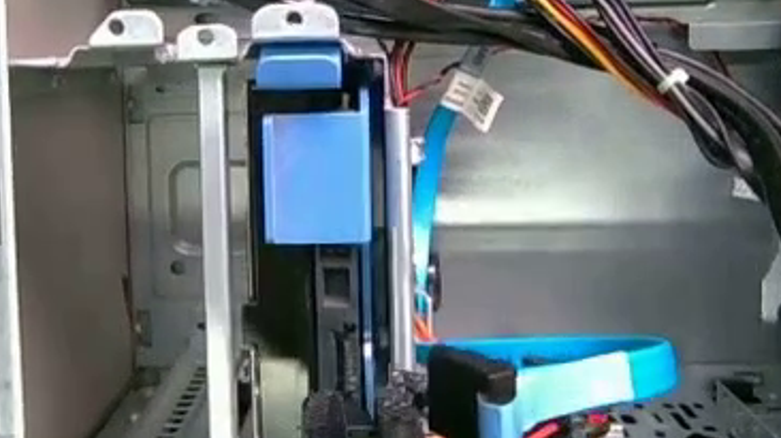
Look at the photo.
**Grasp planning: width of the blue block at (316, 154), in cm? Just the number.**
2.1

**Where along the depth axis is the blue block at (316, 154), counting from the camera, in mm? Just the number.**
169

